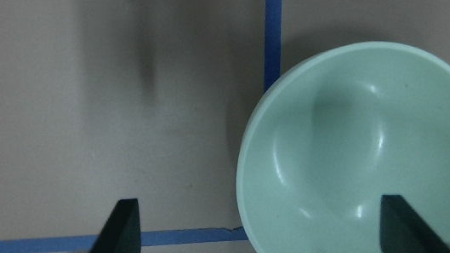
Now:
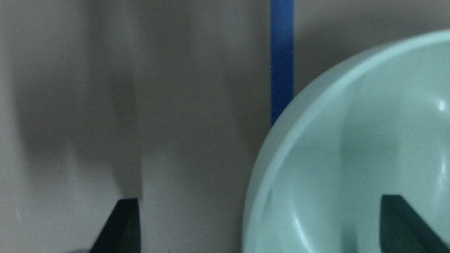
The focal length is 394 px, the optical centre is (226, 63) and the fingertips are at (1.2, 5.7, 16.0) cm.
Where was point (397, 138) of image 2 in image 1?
[349, 112]
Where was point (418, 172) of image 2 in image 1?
[364, 138]
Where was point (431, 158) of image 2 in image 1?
[374, 128]
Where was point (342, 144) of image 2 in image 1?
[311, 112]
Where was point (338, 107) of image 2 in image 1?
[306, 85]
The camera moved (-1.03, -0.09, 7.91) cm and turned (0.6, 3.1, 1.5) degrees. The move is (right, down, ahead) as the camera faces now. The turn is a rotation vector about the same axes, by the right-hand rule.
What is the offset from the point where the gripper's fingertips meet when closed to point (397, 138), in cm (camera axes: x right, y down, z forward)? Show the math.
In image 1: (349, 112)
Lens distortion: small
Without the rotation = (349, 112) rotated by (-0.6, -3.1, -1.5) degrees = (327, 112)
Parallax in x = 327 − 397 = -70 px
Pixels from centre = 327 − 226 = 101 px
Depth = (focal length × move right − pixels from centre × move ahead) / parallax = (394 × (-1.03) − 101 × 7.91) / (-70) = (-405.82 − 798.91) / (-70) = -1204.73 / (-70) = 17.2 cm
Right of the camera = (x − centre x) × depth / focal length = (397 − 226) × 17.2 / 394 = 7.5 cm
Down from the camera = (y − centre y) × depth / focal length = (138 − 63) × 17.2 / 394 = 3.3 cm
Offset = (right, down, depth) − fingertips = (7.5, 3.3, 17.2) − (1.2, 5.7, 16.0) = (6.3, -2.4, 1.2) cm
Would closing now pinch that exact spot? no
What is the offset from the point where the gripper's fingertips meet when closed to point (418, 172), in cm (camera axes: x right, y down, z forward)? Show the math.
In image 1: (364, 138)
Lens distortion: small
Without the rotation = (364, 138) rotated by (-0.6, -3.1, -1.5) degrees = (343, 138)
Parallax in x = 343 − 418 = -75 px
Pixels from centre = 343 − 226 = 117 px
Depth = (focal length × move right − pixels from centre × move ahead) / parallax = (394 × (-1.03) − 117 × 7.91) / (-75) = (-405.82 − 925.47) / (-75) = -1331.29 / (-75) = 17.8 cm
Right of the camera = (x − centre x) × depth / focal length = (418 − 226) × 17.8 / 394 = 8.7 cm
Down from the camera = (y − centre y) × depth / focal length = (172 − 63) × 17.8 / 394 = 4.9 cm
Offset = (right, down, depth) − fingertips = (8.7, 4.9, 17.8) − (1.2, 5.7, 16.0) = (7.5, -0.8, 1.8) cm
Would closing now pinch that exact spot? no
